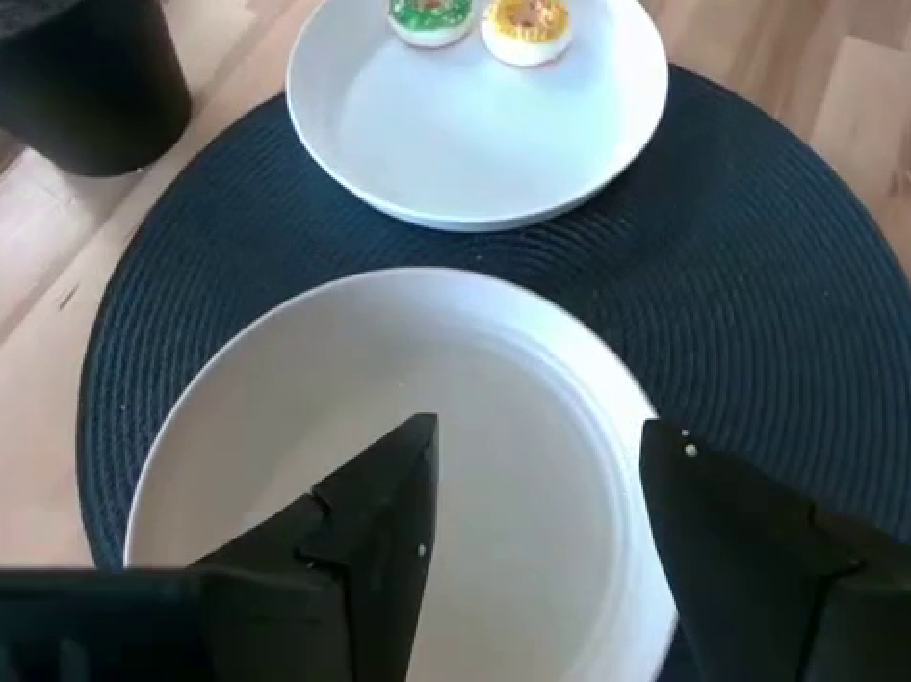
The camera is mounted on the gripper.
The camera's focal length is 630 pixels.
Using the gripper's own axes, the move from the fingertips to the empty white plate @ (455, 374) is 1.1 inches to the left, 2.0 inches down and 5.9 inches forward.
